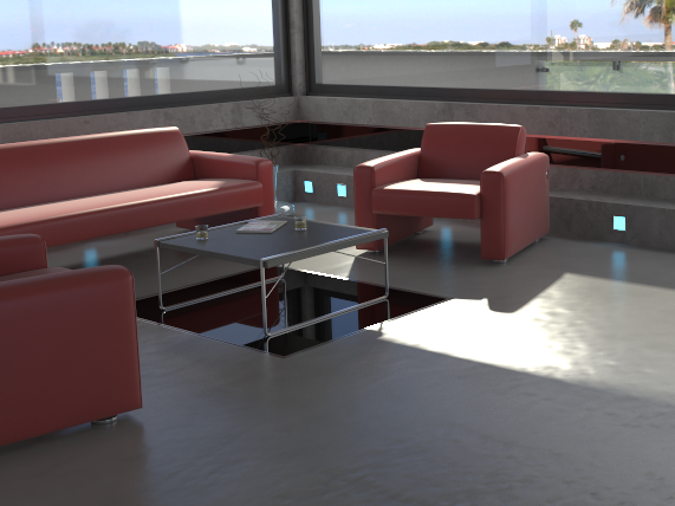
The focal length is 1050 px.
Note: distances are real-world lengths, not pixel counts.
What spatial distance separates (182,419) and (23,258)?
50.5 inches

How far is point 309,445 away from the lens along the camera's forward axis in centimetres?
430

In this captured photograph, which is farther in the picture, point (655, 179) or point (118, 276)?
point (655, 179)

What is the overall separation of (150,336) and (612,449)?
9.17ft

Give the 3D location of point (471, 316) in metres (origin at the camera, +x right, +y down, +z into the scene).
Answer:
(0.77, 0.36, 6.01)

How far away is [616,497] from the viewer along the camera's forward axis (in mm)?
3699

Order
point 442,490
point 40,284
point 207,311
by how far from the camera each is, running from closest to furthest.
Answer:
point 442,490 → point 40,284 → point 207,311

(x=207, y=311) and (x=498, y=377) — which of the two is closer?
(x=498, y=377)

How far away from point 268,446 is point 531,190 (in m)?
3.82

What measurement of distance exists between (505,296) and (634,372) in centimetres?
154

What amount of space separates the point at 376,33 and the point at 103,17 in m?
2.50

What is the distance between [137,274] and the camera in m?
7.36

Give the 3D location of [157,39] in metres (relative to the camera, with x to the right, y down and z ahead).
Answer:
(-1.58, -1.88, 9.33)

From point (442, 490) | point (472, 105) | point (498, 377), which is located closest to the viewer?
point (442, 490)

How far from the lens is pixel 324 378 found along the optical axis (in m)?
5.08

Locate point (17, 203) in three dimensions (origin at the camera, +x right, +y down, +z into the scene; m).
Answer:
(-2.19, -0.34, 7.41)

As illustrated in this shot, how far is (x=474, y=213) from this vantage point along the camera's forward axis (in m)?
7.11

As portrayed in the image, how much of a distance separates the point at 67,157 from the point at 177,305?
1863 mm

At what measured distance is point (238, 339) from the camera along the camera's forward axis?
5.77 metres

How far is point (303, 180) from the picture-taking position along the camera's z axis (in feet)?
32.9

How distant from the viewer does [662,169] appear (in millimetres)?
7819

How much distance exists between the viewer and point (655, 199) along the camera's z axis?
783 centimetres

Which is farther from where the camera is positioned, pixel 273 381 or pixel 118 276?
pixel 273 381
